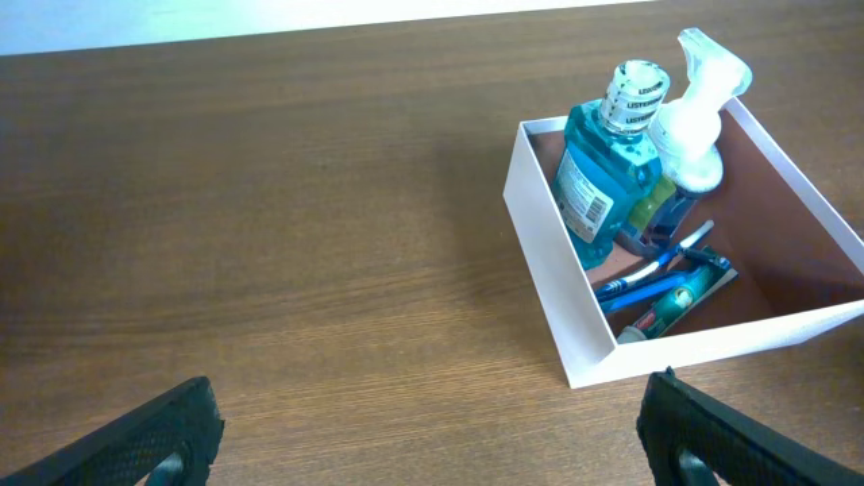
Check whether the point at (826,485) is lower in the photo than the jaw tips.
yes
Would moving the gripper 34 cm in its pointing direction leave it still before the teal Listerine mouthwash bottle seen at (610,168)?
no
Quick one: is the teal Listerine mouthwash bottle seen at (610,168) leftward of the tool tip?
no
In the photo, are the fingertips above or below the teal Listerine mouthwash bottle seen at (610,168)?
below
